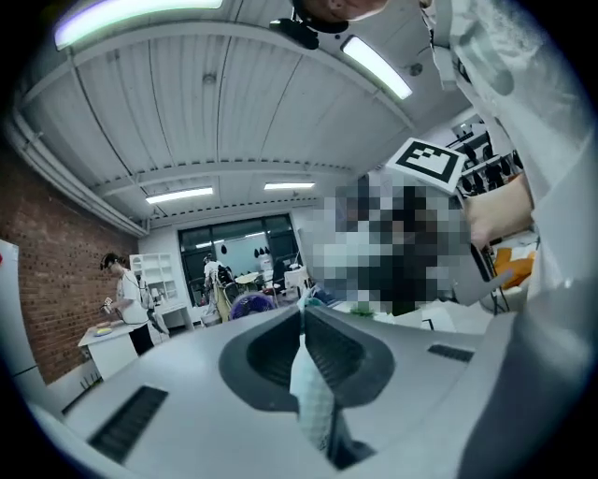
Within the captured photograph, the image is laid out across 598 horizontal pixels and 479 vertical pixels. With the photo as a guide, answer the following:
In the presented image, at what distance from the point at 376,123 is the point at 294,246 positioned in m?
3.963

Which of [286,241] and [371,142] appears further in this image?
[286,241]

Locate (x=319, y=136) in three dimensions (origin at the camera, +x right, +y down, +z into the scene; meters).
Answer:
(0.335, -1.783, 2.133)

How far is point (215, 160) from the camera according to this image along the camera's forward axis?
1.960 m

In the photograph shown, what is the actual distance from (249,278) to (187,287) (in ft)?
5.492

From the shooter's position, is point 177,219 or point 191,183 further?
point 177,219

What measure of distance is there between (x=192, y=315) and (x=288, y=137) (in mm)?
4193

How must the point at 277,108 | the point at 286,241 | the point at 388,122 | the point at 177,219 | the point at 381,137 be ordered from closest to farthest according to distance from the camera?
the point at 277,108
the point at 388,122
the point at 381,137
the point at 177,219
the point at 286,241

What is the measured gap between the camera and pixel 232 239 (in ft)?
12.733

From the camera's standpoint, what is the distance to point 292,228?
4726 mm

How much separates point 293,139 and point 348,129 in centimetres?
102.8

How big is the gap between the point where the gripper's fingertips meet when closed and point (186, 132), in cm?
234.3

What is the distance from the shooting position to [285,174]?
3.099 meters

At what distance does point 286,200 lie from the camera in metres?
4.656

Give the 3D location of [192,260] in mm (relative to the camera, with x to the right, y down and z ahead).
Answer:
(-2840, 586, 3214)

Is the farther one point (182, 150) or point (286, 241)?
point (286, 241)

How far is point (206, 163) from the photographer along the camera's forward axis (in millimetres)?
1916

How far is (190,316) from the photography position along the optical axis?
2.425 m

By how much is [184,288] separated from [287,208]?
3705mm

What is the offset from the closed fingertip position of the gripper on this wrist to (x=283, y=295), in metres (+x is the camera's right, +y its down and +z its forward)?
(-0.436, 1.440, 3.448)

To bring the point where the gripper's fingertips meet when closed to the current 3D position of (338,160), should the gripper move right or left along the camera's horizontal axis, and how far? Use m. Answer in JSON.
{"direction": "right", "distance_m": 0.907}

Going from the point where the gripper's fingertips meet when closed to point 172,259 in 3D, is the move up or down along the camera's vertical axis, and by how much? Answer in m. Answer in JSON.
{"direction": "down", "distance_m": 0.451}

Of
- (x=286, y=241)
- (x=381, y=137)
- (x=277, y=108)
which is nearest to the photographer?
(x=277, y=108)

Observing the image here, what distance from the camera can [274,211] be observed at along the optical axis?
4395 mm

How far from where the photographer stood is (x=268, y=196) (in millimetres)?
3989

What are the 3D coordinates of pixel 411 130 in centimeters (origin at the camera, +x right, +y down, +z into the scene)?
(250.0, -242.1, 219.3)

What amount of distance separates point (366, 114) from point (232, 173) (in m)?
2.494
